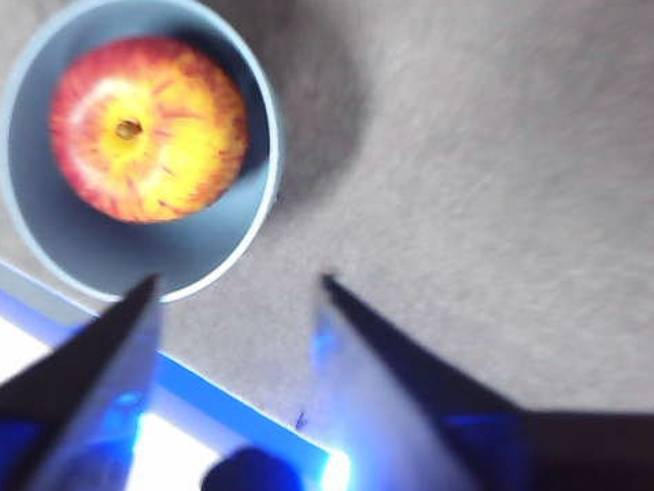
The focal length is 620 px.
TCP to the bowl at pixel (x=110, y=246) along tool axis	129 millimetres
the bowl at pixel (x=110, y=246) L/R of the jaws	left
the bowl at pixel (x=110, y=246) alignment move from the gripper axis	left: 59 millimetres and down: 59 millimetres
